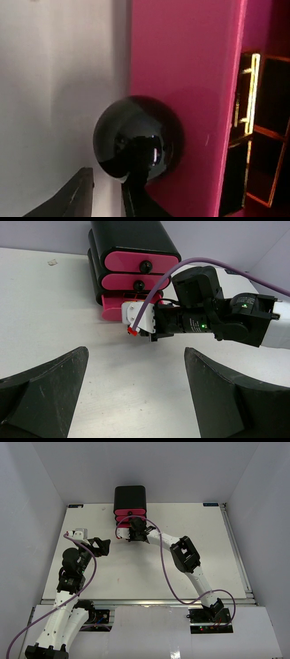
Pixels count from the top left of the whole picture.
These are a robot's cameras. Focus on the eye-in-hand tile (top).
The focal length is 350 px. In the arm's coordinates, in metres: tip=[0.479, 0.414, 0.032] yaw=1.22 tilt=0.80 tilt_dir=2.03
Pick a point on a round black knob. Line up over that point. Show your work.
Round black knob: pixel (137, 135)
Going straight down, the gripper lands at: (100, 170)
Gap right in the picture ≈ -0.009 m (measured in the arm's xy plane; from this camera angle, the point appears right of the landing spot)
Gap up in the picture ≈ 0.030 m
Picture right, in the arm's axes = (cos(yaw), sin(yaw)) = (cos(1.22), sin(1.22)) = (0.344, 0.939)
Picture up, in the arm's axes = (-sin(yaw), cos(yaw)) = (-0.939, 0.344)
Move = gap right × picture right + gap up × picture up = -0.009 × (0.344, 0.939) + 0.030 × (-0.939, 0.344) = (-0.031, 0.002) m
New position = tip + move = (0.479, 0.414) + (-0.031, 0.002) = (0.448, 0.416) m
Length of the move = √((-0.031)² + 0.002²) = 0.031 m
Lined up before the move (within 0.02 m)? 0.031 ≥ 0.02, so no
